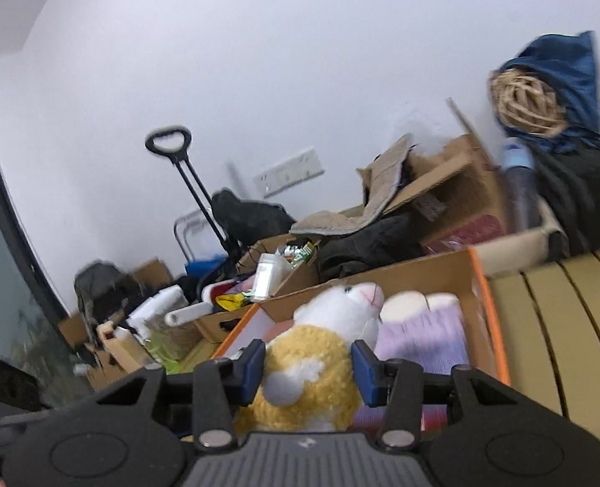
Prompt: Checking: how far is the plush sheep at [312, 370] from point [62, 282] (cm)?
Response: Measured in 3D, the distance from the plush sheep at [312, 370] to point [62, 282] is 194.6cm.

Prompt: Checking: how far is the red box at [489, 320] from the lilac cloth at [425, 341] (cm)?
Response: The segment joining the red box at [489, 320] and the lilac cloth at [425, 341] has a length of 7.6cm.

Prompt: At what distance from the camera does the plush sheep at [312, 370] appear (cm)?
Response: The z-distance from the camera to the plush sheep at [312, 370] is 12.4cm.

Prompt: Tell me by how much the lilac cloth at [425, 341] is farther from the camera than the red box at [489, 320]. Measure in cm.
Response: Subtracting the depth of the red box at [489, 320] from that of the lilac cloth at [425, 341] gives 6.0cm.

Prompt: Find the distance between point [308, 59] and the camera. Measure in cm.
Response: The depth of point [308, 59] is 84.3cm.

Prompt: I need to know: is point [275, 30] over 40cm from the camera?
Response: yep

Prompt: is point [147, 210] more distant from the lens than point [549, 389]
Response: yep

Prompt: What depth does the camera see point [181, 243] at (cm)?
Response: Looking through the camera, point [181, 243] is about 136.1cm away.

